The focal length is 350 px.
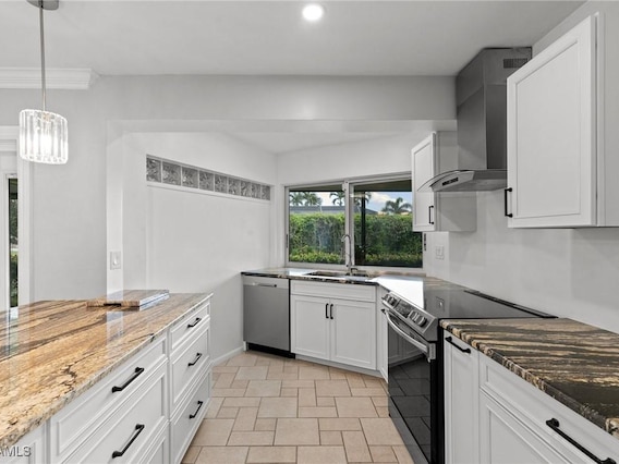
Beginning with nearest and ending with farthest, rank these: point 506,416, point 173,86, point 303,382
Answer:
1. point 506,416
2. point 173,86
3. point 303,382

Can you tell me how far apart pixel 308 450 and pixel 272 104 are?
7.57 ft

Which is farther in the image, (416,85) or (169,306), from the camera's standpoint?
(416,85)

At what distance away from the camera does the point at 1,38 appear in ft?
6.39

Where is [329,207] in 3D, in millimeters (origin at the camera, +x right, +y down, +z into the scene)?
(254, -314, 4528)

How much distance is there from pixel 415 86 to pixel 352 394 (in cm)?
252

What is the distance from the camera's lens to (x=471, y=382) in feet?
5.08

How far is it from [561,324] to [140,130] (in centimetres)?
290

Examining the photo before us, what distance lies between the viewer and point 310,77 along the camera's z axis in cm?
248

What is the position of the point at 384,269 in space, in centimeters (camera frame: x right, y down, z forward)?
(85, 43, 404)

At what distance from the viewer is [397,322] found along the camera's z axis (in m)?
2.34

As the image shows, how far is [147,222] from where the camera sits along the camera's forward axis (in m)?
2.99

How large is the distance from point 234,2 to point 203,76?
2.88 ft

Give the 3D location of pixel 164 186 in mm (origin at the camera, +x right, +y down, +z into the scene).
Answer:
(-1308, -407, 3159)

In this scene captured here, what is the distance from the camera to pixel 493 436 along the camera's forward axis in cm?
140

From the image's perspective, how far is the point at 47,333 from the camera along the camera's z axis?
1436 millimetres

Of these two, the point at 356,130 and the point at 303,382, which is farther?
the point at 303,382

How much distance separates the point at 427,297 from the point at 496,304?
402 millimetres

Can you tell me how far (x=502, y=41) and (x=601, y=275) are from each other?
1.39 meters

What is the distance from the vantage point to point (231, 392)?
3082 millimetres

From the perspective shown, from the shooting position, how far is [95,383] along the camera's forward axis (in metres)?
1.09

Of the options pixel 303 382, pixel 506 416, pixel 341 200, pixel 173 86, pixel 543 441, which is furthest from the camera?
pixel 341 200

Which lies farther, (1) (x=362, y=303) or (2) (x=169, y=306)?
(1) (x=362, y=303)
